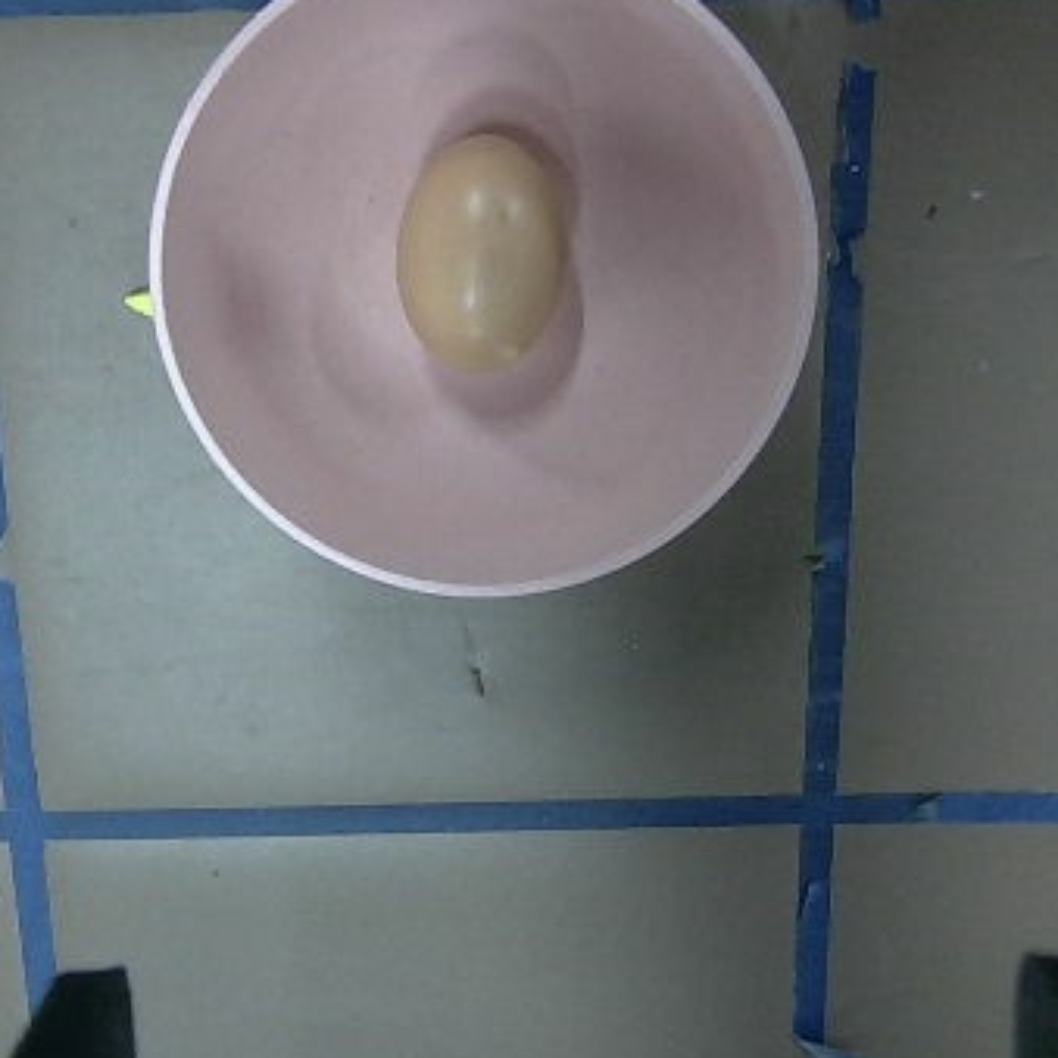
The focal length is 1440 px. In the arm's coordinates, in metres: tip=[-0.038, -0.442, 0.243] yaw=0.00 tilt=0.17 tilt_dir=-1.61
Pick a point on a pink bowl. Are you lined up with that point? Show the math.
Pink bowl: pixel (538, 475)
Going straight down, the gripper lands at: (503, 462)
Error right in the picture ≈ 0.009 m
Error up in the picture ≈ -0.003 m
Picture right, in the arm's axes = (cos(yaw), sin(yaw)) = (cos(0.00), sin(0.00)) = (1.000, 0.000)
Picture up, in the arm's axes = (-sin(yaw), cos(yaw)) = (0.000, 1.000)
Move = error right × picture right + error up × picture up = 0.009 × (1.000, 0.000) + (-0.003) × (0.000, 1.000) = (0.009, -0.003) m
Target = tip + move = (-0.038, -0.442) + (0.009, -0.003) = (-0.029, -0.445) m
Length of the move = √(0.009² + (-0.003)²) = 0.009 m
Lined up (within 0.02 m)? 0.009 < 0.02, so yes
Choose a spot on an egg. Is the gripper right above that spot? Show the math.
Egg: pixel (482, 257)
Going straight down, the gripper lands at: (503, 462)
Error right in the picture ≈ -0.006 m
Error up in the picture ≈ 0.056 m
Picture right, in the arm's axes = (cos(yaw), sin(yaw)) = (cos(0.00), sin(0.00)) = (1.000, 0.000)
Picture up, in the arm's axes = (-sin(yaw), cos(yaw)) = (0.000, 1.000)
Move = error right × picture right + error up × picture up = -0.006 × (1.000, 0.000) + 0.056 × (0.000, 1.000) = (-0.006, 0.056) m
Target = tip + move = (-0.038, -0.442) + (-0.006, 0.056) = (-0.044, -0.386) m
Length of the move = √((-0.006)² + 0.056²) = 0.056 m
Lined up (within 0.02 m)? 0.056 ≥ 0.02, so no
